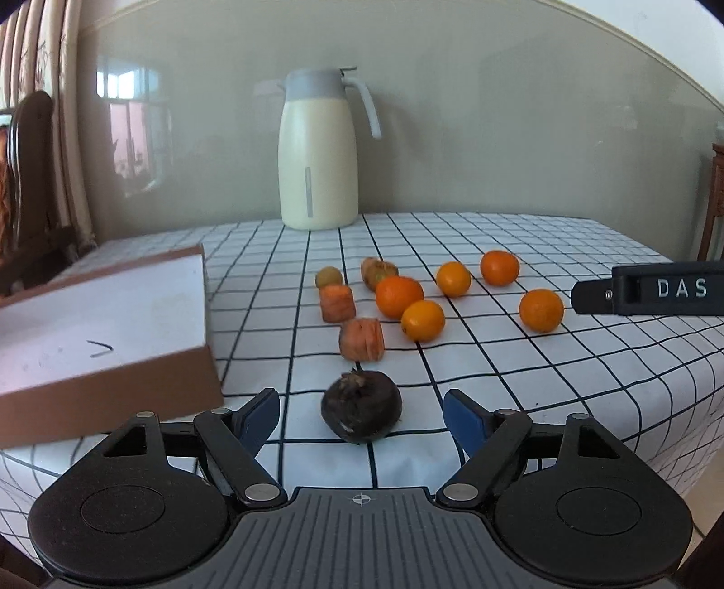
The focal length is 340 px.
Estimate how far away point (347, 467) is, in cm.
16.1
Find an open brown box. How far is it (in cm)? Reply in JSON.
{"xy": [104, 317], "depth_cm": 28.8}
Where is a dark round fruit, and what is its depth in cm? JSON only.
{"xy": [361, 411], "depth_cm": 16.4}
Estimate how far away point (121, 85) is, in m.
0.462
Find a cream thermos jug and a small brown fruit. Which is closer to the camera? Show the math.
Cream thermos jug: at (318, 154), depth ≈ 47.8 cm
Small brown fruit: at (328, 277), depth ≈ 32.4 cm
Comparison: 32.4 < 47.8
Closer to the camera: small brown fruit
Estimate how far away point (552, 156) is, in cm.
62.9
